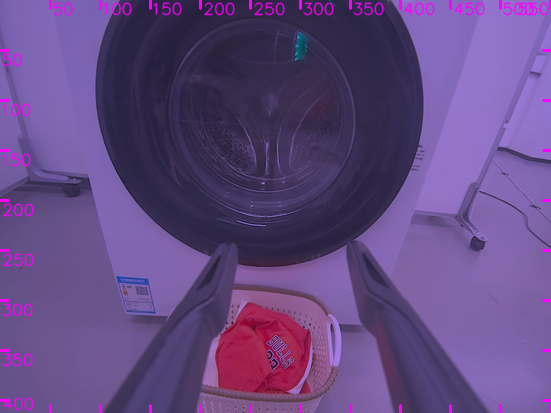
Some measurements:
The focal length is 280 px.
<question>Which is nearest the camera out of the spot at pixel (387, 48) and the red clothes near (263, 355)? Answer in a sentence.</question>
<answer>Between the spot at pixel (387, 48) and the red clothes near (263, 355), the one that comes first in depth is the spot at pixel (387, 48).</answer>
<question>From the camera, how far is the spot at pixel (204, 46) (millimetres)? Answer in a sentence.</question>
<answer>The distance between the lens and the spot at pixel (204, 46) is 385 mm.</answer>
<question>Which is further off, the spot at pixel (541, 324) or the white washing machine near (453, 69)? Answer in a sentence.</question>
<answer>Looking at the spot at pixel (541, 324) and the white washing machine near (453, 69), the one further back is the spot at pixel (541, 324).</answer>
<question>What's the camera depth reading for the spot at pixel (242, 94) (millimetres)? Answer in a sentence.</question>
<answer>Seen from the camera, the spot at pixel (242, 94) lies at a depth of 422 mm.</answer>
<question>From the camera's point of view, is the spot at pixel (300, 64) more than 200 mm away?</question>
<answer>yes</answer>
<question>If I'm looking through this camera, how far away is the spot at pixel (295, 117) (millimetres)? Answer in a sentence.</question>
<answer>The range from the camera to the spot at pixel (295, 117) is 433 mm.</answer>
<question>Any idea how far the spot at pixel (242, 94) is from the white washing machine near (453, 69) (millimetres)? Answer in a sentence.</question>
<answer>Between the spot at pixel (242, 94) and the white washing machine near (453, 69), the distance is 305 mm.</answer>
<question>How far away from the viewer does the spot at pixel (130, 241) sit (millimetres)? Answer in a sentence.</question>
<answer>The depth of the spot at pixel (130, 241) is 508 mm.</answer>
